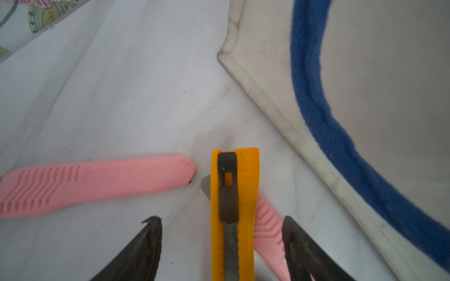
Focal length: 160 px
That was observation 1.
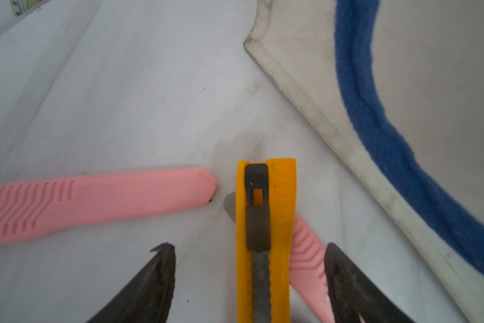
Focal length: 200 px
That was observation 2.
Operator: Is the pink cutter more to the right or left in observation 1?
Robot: left
